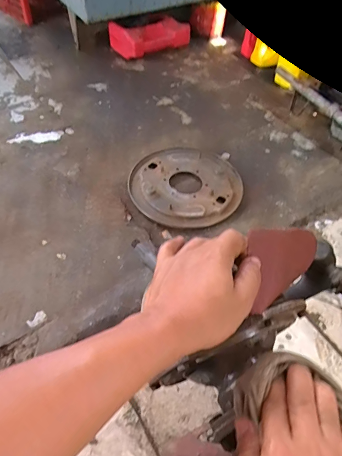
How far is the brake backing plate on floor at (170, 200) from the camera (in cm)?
98.6
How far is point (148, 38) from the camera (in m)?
1.185
